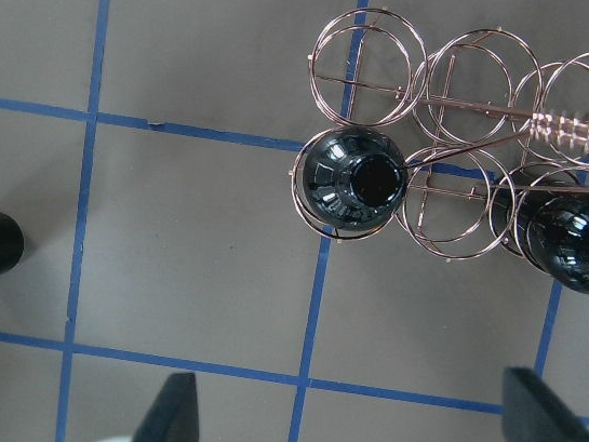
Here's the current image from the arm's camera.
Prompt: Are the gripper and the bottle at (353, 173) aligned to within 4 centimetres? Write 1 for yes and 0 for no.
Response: 0

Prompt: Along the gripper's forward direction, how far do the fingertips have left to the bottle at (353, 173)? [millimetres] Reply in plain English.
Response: The fingertips would draw even with the bottle at (353, 173) after a forward move of 85 millimetres.

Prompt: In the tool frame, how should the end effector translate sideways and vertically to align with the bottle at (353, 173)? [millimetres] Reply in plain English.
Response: To center the bottle at (353, 173) on the tool axis, the gripper moves 9 millimetres to the right and 62 millimetres up.

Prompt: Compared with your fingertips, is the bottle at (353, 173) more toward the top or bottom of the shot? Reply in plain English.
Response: The bottle at (353, 173) is nearer the top of the shot than the fingertips.

